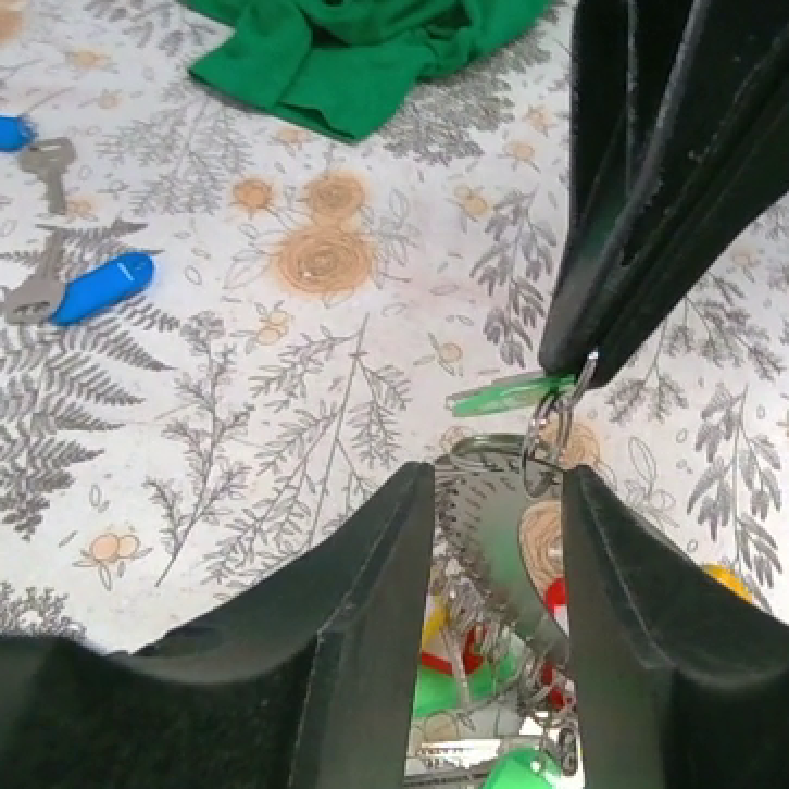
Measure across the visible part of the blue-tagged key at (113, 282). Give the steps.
Physical size: about 4.3 cm
Opposite edges: (56, 311), (151, 263)
Size in pixels = sqrt((151 - 56)^2 + (311 - 263)^2) = 106 px
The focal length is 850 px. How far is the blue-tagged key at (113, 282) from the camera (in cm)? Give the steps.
Depth = focal length * physical size / size in pixels = 850 * 4.3 / 106 = 34.5 cm
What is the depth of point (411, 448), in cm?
32.8
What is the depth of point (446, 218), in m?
0.403
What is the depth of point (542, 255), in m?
0.392
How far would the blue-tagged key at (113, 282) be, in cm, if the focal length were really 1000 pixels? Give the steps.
Depth = focal length * physical size / size in pixels = 1000 * 4.3 / 106 = 40.6 cm
